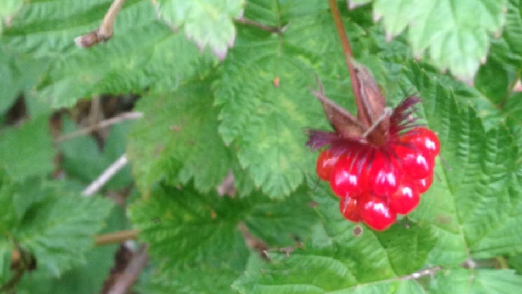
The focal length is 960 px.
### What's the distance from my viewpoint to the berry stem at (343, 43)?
12.1 cm

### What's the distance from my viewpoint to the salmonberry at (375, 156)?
11.2 cm

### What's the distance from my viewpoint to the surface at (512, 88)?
14.4 cm

